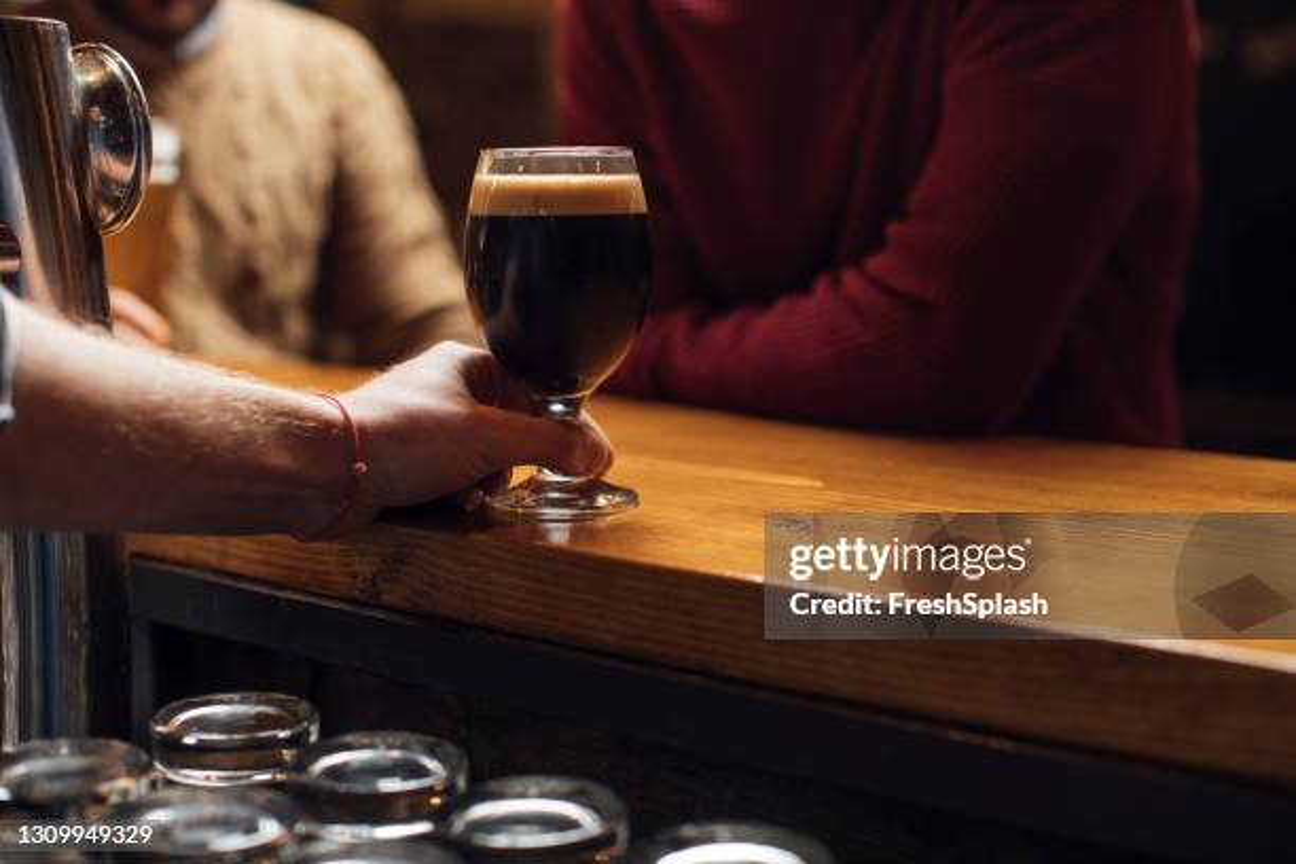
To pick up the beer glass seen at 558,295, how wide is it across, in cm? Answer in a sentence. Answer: The breadth of the beer glass seen at 558,295 is about 8.1 cm.
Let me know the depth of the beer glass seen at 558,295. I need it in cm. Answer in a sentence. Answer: In this image, the depth of the beer glass seen at 558,295 is roughly 117.9 cm.
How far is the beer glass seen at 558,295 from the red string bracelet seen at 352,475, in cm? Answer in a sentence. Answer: distance from the beer glass seen at 558,295 to the red string bracelet seen at 352,475 is roughly 13.0 cm
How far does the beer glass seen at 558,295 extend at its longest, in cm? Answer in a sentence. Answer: The estimated length of the beer glass seen at 558,295 is 16.9 cm.
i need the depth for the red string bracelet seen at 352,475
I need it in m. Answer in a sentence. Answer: The estimated depth of the red string bracelet seen at 352,475 from the camera is 1.126 m.
